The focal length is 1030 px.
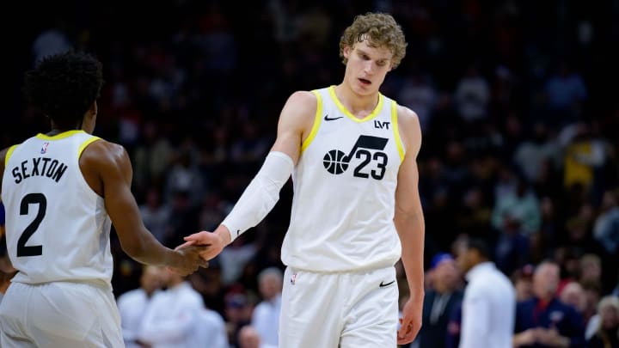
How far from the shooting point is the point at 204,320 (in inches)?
519

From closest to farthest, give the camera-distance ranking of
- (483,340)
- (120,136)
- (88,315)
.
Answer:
(88,315)
(483,340)
(120,136)

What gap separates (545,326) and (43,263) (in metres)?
8.24

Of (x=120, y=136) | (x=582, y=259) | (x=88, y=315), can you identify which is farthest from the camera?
(x=120, y=136)

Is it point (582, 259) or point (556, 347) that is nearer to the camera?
point (556, 347)

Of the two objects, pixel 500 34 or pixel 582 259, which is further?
pixel 500 34

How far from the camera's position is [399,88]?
19938 millimetres

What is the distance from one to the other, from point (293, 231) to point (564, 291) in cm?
789

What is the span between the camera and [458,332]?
12359 mm

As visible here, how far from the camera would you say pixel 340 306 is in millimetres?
6246

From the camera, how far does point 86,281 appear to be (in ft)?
19.4

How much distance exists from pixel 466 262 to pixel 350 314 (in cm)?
632

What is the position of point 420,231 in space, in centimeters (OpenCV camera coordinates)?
(74, 38, 686)

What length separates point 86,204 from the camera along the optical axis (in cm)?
590

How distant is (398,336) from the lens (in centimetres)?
695

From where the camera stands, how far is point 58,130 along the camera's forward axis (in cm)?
615

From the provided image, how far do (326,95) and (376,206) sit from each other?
0.79 metres

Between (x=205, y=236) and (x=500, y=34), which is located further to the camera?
(x=500, y=34)

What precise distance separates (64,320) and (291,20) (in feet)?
53.2

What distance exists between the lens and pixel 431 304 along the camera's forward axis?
1237cm

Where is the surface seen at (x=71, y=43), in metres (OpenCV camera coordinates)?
(-4.46, -2.45, 19.27)

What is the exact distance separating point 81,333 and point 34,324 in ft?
0.86

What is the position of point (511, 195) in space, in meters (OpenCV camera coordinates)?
(3.38, 0.36, 17.22)
